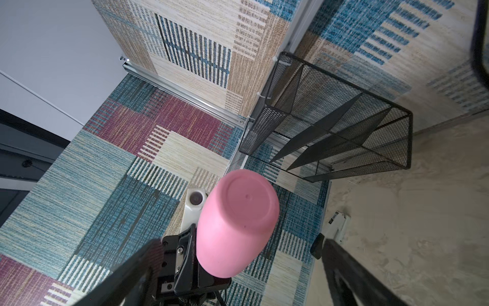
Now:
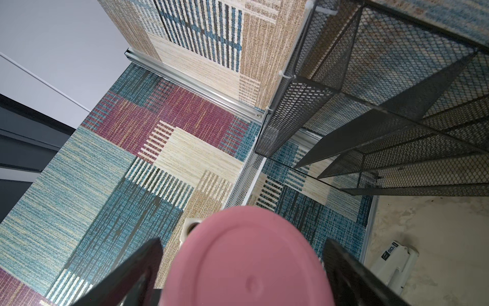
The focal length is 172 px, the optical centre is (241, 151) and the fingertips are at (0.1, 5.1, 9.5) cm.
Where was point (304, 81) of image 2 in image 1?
[270, 107]
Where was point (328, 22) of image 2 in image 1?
[286, 68]
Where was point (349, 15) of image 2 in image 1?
[297, 68]
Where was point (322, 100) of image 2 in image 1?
[281, 117]
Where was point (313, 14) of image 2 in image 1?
[277, 63]
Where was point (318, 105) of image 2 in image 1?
[280, 120]
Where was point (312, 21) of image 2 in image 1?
[277, 67]
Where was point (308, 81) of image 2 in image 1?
[272, 108]
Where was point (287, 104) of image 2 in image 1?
[263, 117]
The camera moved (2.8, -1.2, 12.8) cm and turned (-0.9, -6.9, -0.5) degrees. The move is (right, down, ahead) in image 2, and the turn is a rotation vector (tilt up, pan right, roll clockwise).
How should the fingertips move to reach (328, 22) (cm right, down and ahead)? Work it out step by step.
Match in image 1: (286, 68)
Lens distortion: small
Corrected for the turn = (286, 68) rotated by (0.9, 6.9, 0.5) degrees = (310, 62)
Shift in y = 62 − 22 = 40 px
Pixels from centre = 62 − 151 = -89 px
Depth = (focal length × move down − pixels from centre × move ahead) ÷ shift = (172 × (-1.2) − (-89) × 12.8) ÷ 40 = (-206.4 − (-1139.2)) ÷ 40 = 932.8 ÷ 40 = 23.3 cm
Right of the camera ≈ 11.8 cm
Down from the camera ≈ -16.3 cm
Offset = (right, down, depth) − fingertips = (11.8, -16.3, 23.3) − (0.1, 5.1, 9.5) = (11.7, -21.4, 13.8) cm
Is that point where the fingertips would close? no
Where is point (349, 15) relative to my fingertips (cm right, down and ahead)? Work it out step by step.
Match in image 1: (297, 68)
Lens distortion: small
Corrected for the turn = (297, 68) rotated by (0.9, 6.9, 0.5) degrees = (322, 61)
Shift in y = 61 − 15 = 46 px
Pixels from centre = 61 − 151 = -90 px
Depth = (focal length × move down − pixels from centre × move ahead) ÷ shift = (172 × (-1.2) − (-90) × 12.8) ÷ 46 = (-206.4 − (-1152)) ÷ 46 = 945.6 ÷ 46 = 20.6 cm
Right of the camera ≈ 13.0 cm
Down from the camera ≈ -15.2 cm
Offset = (right, down, depth) − fingertips = (13.0, -15.2, 20.6) − (0.1, 5.1, 9.5) = (12.9, -20.3, 11.1) cm
Is that point where the fingertips would close? no
